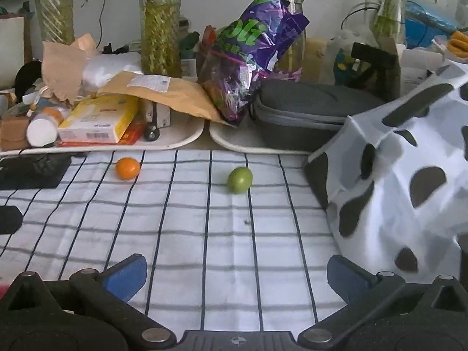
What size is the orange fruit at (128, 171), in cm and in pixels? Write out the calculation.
True span ≈ 2.7 cm
Endpoints: (128, 157), (128, 180)
Apparent span = 180 − 157 = 23 px
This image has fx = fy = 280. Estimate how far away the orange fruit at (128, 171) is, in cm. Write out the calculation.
Depth = focal length × true span ÷ apparent span = 280 × 2.7 ÷ 23 = 32.9 cm
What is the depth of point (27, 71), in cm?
63.6
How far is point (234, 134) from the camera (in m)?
0.388
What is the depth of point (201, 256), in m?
0.245
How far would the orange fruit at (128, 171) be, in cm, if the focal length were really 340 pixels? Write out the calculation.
Depth = focal length × true span ÷ apparent span = 340 × 2.7 ÷ 23 = 39.9 cm
